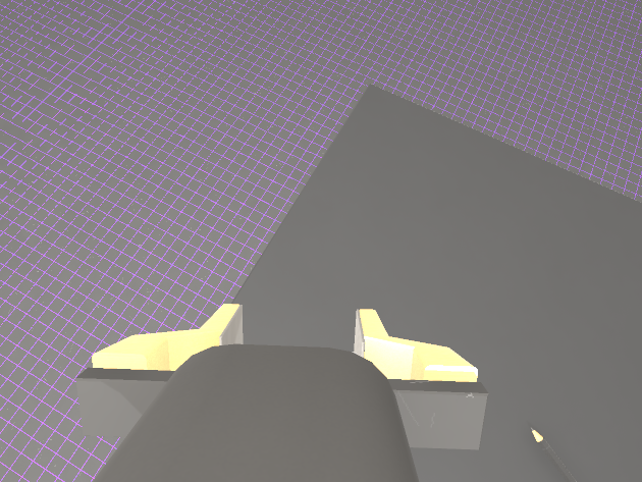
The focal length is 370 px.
1. How far is the pencil at (569, 478) to point (639, 31), in m?
about 1.92 m
2. Say which is nearer to the lens: the pencil at (569, 478) or point (604, 105).
the pencil at (569, 478)
3. Less than 3 m between the lens and point (238, 205)? (yes/no)
yes
4. What's the as-the-crow-flies distance from point (27, 245) to point (604, 105), in m?
about 2.02 m
5. Which object, point (27, 245) or point (241, 27), has more distance to the camera?
point (241, 27)
6. From this vantage point, how far off is point (324, 138), in m?
about 1.28 m
7. Not the pixel distance, the real one: how far is point (238, 205) from point (241, 27), in m?
about 0.77 m
